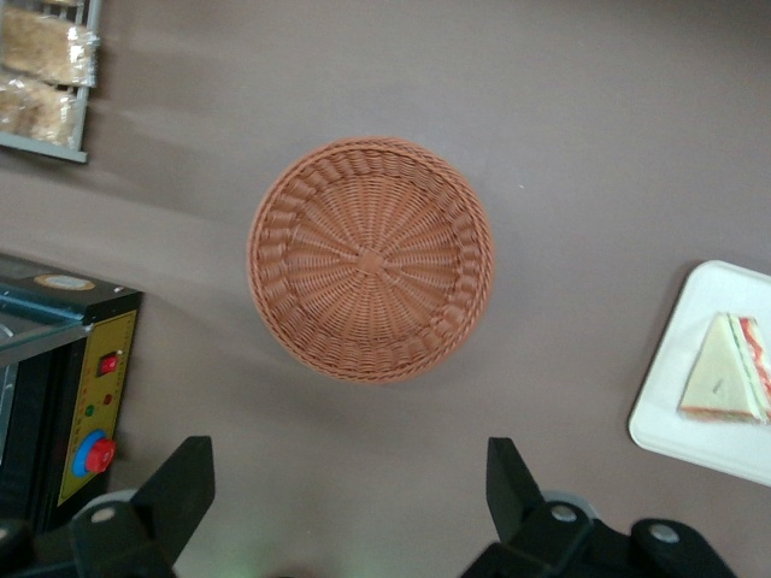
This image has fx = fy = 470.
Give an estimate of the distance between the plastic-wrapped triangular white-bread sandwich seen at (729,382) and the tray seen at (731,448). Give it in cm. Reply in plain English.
The distance separating the plastic-wrapped triangular white-bread sandwich seen at (729,382) and the tray seen at (731,448) is roughly 14.3cm.

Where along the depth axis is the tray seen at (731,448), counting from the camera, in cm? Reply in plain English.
Along the camera's viewing axis, the tray seen at (731,448) is 63.4cm out.

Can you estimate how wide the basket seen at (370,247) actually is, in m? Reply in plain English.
In reality, the basket seen at (370,247) is 0.289m wide.

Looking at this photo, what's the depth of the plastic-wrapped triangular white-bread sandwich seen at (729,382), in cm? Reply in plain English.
From where the picture was taken, the plastic-wrapped triangular white-bread sandwich seen at (729,382) is about 55.7cm away.

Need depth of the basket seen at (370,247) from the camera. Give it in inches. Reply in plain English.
The estimated depth of the basket seen at (370,247) from the camera is 23.4in.

